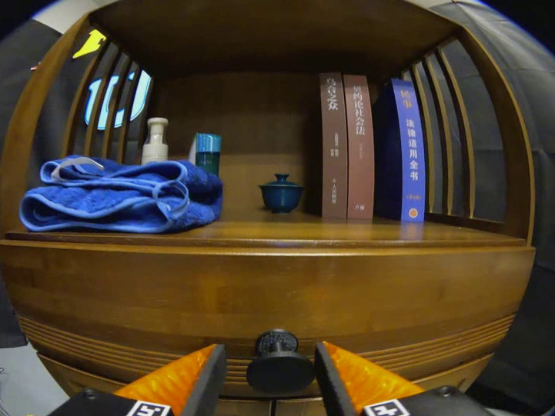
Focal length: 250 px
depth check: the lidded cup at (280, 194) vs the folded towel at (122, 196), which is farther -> lidded cup
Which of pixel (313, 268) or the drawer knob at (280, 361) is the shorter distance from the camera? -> drawer knob at (280, 361)
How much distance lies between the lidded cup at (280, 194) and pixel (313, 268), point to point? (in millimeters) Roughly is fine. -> 240
